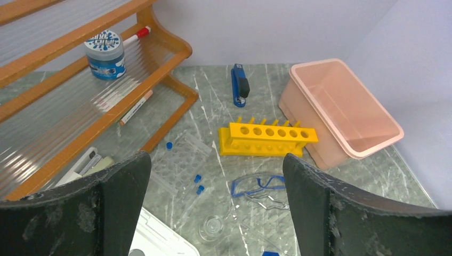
Where does the yellow rack @ (266, 137) sit, left or right, with respect to the gripper?
right
